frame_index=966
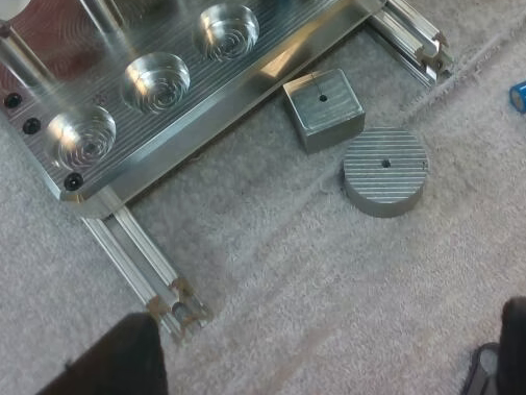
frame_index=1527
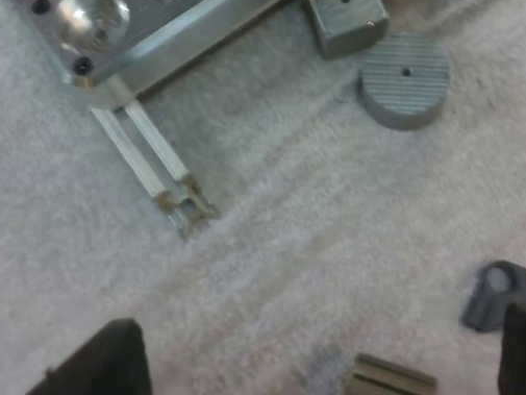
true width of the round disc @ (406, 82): 5 centimetres
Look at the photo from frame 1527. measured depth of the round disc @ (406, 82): 36 centimetres
